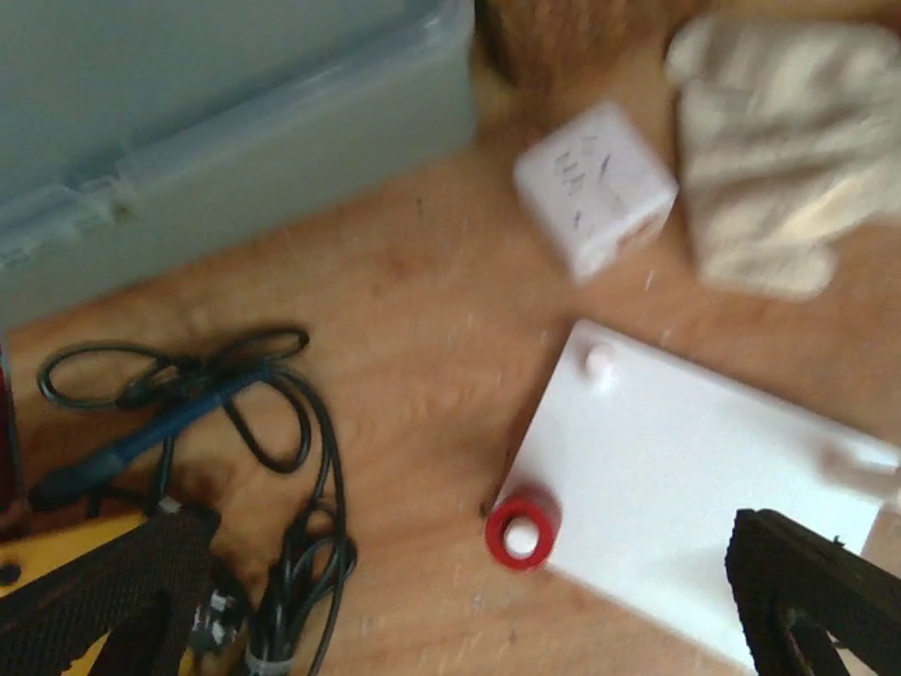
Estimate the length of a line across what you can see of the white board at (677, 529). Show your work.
True span ~ 12.2 cm
Edges: (640, 613), (742, 384)
Apparent span = sqrt((742 - 640)**2 + (613 - 384)**2) = 251 px
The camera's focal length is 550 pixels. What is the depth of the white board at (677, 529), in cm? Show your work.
Depth = focal length * true span / apparent span = 550 * 12.2 / 251 = 26.7 cm
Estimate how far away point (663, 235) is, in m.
0.29
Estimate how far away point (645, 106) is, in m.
0.30
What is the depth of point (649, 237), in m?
0.28
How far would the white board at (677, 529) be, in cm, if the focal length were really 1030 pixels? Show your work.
Depth = focal length * true span / apparent span = 1030 * 12.2 / 251 = 50.1 cm
